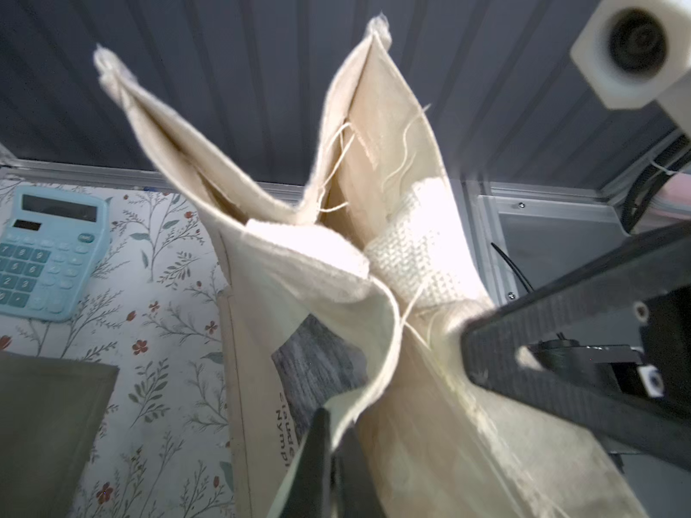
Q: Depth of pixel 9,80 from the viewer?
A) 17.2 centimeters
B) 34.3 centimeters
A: B
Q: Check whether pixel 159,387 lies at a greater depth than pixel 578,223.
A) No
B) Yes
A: A
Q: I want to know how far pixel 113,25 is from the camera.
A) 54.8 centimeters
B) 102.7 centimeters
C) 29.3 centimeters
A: C
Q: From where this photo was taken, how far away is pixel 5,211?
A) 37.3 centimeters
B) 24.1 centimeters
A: A
